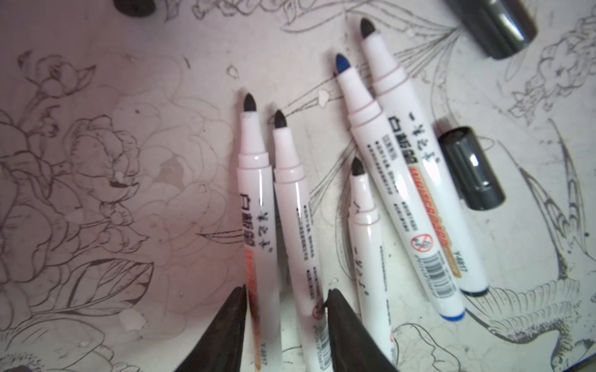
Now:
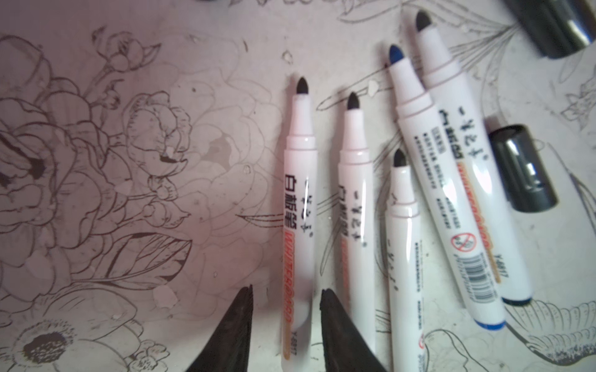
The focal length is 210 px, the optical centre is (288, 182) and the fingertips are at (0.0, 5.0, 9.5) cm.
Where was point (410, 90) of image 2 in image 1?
[359, 100]
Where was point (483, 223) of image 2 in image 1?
[441, 223]
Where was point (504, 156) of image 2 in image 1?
[454, 159]
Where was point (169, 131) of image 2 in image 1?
[116, 155]
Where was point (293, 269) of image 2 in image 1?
[256, 285]
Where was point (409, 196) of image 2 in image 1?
[369, 203]
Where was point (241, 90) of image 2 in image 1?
[187, 109]
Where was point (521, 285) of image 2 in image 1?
[478, 278]
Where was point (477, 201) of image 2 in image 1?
[433, 202]
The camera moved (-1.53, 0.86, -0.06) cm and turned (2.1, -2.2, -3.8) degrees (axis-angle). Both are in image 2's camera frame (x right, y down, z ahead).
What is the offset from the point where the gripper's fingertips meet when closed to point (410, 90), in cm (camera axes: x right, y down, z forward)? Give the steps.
Same point in image 1: (359, 100)
Lens distortion: small
Without the rotation = (359, 100) rotated by (-2.1, 2.2, 3.8) degrees = (372, 113)
Shift in x = 372 - 410 = -38 px
Pixels from centre = 372 - 288 = 84 px
Depth = (focal length · move right - pixels from centre · move ahead) / shift = (210 · (-1.53) - 84 · (-0.06)) / (-38) = (-321.3 - (-5.04)) / (-38) = -316.26 / (-38) = 8.3 cm
Right of the camera ≈ 4.9 cm
Down from the camera ≈ -3.4 cm
From the fingertips = (right, down, depth) - fingertips = (4.9, -3.4, 8.3) - (0.0, 5.0, 9.5) = (4.9, -8.4, -1.2) cm
Would the fingertips close on that exact spot? no
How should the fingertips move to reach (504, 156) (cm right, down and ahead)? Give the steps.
Same point in image 1: (454, 159)
Lens distortion: small
Without the rotation = (454, 159) rotated by (-2.1, 2.2, 3.8) degrees = (468, 178)
Shift in x = 468 - 504 = -36 px
Pixels from centre = 468 - 288 = 180 px
Depth = (focal length · move right - pixels from centre · move ahead) / shift = (210 · (-1.53) - 180 · (-0.06)) / (-36) = (-321.3 - (-10.8)) / (-36) = -310.5 / (-36) = 8.6 cm
Right of the camera ≈ 9.0 cm
Down from the camera ≈ -1.0 cm
From the fingertips = (right, down, depth) - fingertips = (9.0, -1.0, 8.6) - (0.0, 5.0, 9.5) = (9.0, -6.0, -0.9) cm
Would the fingertips close on that exact spot? no
